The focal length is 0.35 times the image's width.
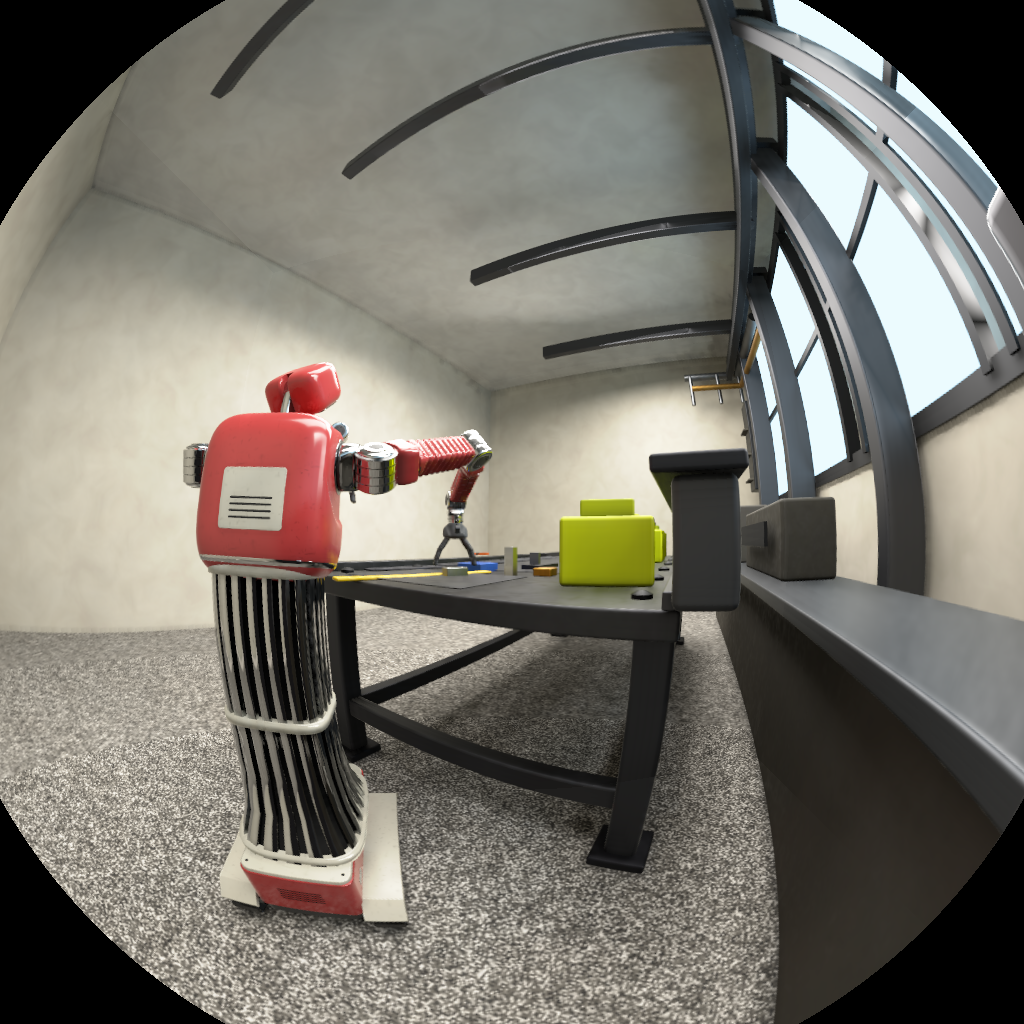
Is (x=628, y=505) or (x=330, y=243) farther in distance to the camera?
(x=330, y=243)

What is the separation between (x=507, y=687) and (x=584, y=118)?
455.1 cm

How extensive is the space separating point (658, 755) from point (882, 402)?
202.1 cm

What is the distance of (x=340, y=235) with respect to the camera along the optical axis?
9.389 ft

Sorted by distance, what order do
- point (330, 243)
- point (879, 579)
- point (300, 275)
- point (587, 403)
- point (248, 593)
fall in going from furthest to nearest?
1. point (587, 403)
2. point (300, 275)
3. point (330, 243)
4. point (879, 579)
5. point (248, 593)

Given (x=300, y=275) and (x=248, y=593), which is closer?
(x=248, y=593)

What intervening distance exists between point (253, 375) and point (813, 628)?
4.80 meters

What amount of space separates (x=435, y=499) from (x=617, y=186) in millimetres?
5307

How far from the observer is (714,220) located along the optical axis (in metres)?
2.19

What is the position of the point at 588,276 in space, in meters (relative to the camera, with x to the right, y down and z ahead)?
(1.001, -3.083, 3.849)

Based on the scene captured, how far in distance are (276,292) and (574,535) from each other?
4.70 metres

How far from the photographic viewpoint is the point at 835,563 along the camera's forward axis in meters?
1.18

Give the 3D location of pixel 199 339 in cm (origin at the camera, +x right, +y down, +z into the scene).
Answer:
(-331.9, -183.2, 238.6)

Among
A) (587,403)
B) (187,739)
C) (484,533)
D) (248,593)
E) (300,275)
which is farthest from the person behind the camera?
(484,533)

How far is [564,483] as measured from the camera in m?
6.77

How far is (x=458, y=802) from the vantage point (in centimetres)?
99.1

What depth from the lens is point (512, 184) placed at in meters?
2.42

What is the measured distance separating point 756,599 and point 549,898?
5.747 ft

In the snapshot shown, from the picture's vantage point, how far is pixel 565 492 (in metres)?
6.74

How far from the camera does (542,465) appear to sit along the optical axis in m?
7.02

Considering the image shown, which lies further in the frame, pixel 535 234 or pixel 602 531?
pixel 535 234

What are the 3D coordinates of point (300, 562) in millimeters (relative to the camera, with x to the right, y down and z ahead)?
(-401, 96, 585)

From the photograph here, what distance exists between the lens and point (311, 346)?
374.2cm
